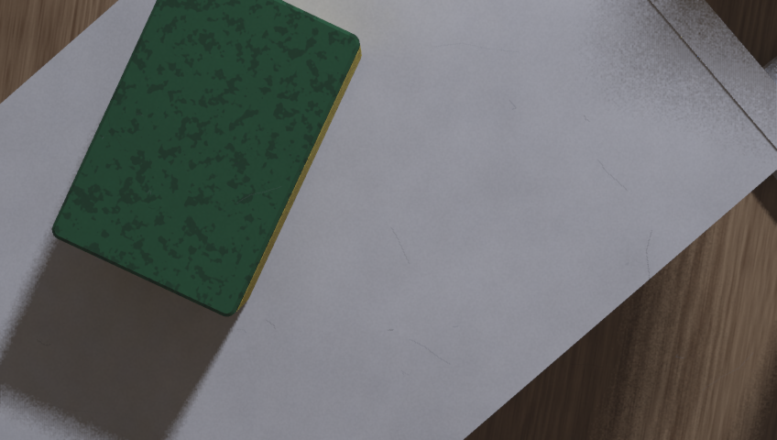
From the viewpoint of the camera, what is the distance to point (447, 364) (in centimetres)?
41.8

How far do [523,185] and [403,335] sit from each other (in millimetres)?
59

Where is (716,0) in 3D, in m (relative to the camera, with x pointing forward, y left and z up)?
(0.603, -0.146, 0.097)

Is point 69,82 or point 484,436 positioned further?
point 484,436

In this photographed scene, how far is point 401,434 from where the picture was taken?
418 mm

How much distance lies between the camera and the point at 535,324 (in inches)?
16.43

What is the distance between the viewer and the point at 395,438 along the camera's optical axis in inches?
16.47

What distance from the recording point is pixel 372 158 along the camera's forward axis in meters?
0.415

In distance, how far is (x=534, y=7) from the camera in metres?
0.414

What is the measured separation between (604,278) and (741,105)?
67 mm

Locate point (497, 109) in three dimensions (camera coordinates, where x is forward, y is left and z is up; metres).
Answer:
(0.415, -0.033, 0.034)

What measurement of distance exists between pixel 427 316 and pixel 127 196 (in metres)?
0.100

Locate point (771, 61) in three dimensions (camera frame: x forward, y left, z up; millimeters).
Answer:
(598, -168, 70)

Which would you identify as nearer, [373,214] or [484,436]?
[373,214]

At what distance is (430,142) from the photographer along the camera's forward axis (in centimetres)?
41.5

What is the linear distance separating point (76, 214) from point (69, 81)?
5.7cm

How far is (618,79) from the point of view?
1.361 feet

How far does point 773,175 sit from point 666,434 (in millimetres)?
125

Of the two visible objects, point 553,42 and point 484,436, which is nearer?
point 553,42

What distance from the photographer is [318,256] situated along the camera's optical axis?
0.416 metres

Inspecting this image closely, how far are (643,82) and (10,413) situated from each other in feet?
0.719
